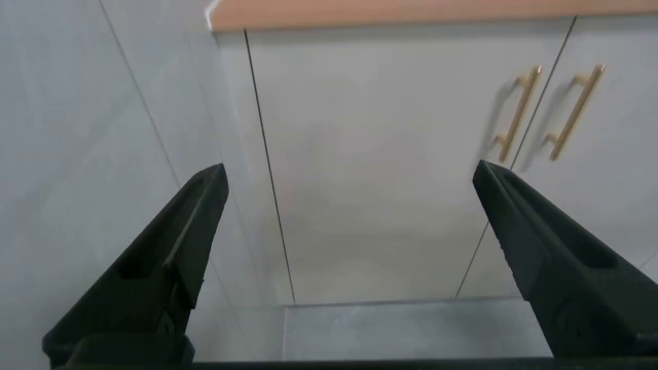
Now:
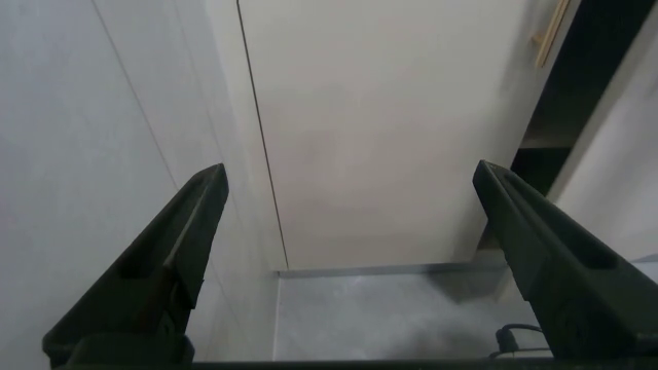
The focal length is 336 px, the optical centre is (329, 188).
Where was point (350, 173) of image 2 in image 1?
[350, 230]
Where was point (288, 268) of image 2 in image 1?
[294, 301]
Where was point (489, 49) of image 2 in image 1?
[463, 145]
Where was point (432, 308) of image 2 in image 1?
[421, 335]
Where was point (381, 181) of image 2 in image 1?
[376, 236]
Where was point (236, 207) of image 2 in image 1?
[257, 268]
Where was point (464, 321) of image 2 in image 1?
[449, 346]
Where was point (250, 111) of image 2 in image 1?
[268, 188]
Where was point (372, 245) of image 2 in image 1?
[369, 282]
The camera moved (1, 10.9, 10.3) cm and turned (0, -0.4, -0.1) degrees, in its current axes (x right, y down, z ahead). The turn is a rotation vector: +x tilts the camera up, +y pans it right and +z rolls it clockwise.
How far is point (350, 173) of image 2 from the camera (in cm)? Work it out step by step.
Same point in image 1: (350, 230)
Lens distortion: small
Corrected for the turn = (350, 230) rotated by (0, 0.4, 0.1) degrees = (352, 230)
Parallax in y = 230 − 173 = 57 px
Pixels from centre = 230 − 188 = 42 px
Depth = (focal length × move down − pixels from centre × move ahead) ÷ parallax = (336 × 10.9 − 42 × 10.3) ÷ 57 = (3662.4 − 432.6) ÷ 57 = 3229.8 ÷ 57 = 56.7 cm
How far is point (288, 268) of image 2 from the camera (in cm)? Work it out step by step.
Same point in image 1: (294, 301)
Lens distortion: small
Corrected for the turn = (294, 301) rotated by (0, 0.4, 0.1) degrees = (296, 301)
Parallax in y = 301 − 268 = 33 px
Pixels from centre = 301 − 188 = 113 px
Depth = (focal length × move down − pixels from centre × move ahead) ÷ parallax = (336 × 10.9 − 113 × 10.3) ÷ 33 = (3662.4 − 1163.9) ÷ 33 = 2498.5 ÷ 33 = 75.7 cm
